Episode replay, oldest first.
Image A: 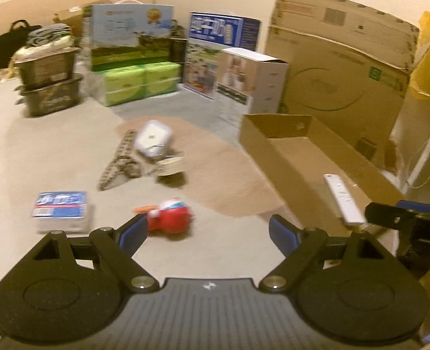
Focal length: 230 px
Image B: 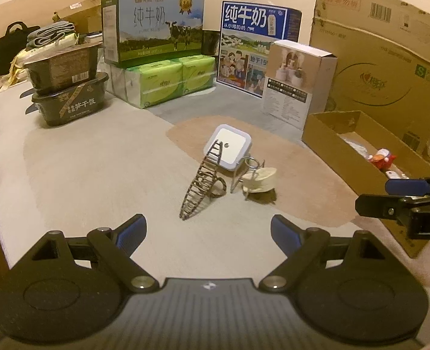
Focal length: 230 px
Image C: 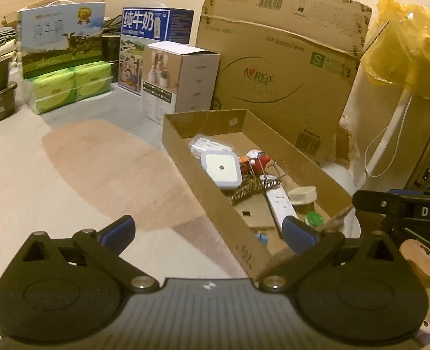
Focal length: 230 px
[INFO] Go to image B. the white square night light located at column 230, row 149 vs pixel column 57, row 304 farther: The white square night light located at column 230, row 149.
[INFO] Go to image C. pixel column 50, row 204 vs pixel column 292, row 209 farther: Pixel column 292, row 209.
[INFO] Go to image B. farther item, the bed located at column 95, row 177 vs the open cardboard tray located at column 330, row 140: The open cardboard tray.
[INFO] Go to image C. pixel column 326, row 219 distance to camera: 15 in.
